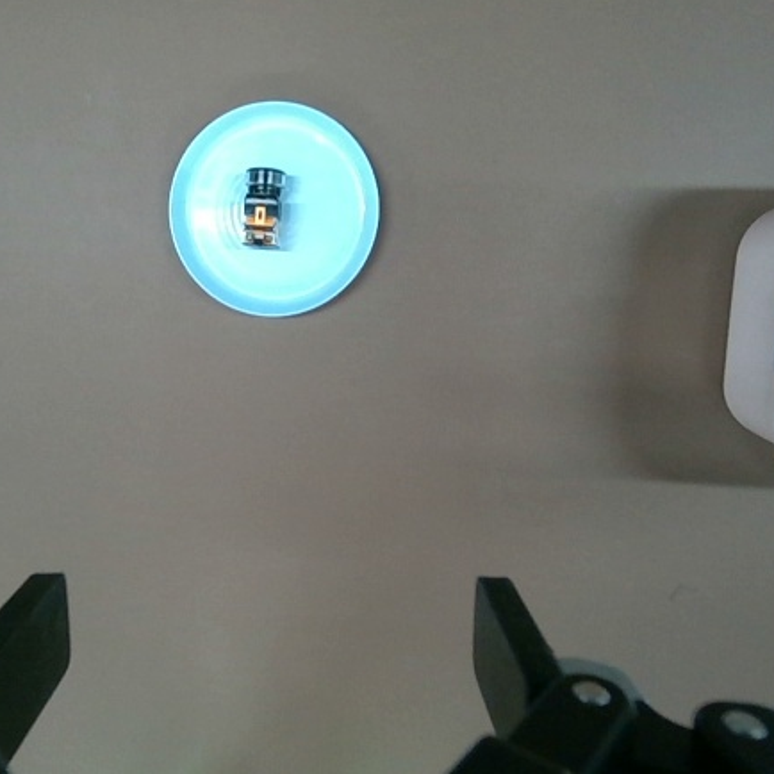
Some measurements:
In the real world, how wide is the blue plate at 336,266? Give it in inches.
7.3
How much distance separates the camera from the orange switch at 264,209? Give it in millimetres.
589
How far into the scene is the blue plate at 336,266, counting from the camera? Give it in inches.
24.1
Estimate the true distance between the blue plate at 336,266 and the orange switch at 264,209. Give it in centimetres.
8.0
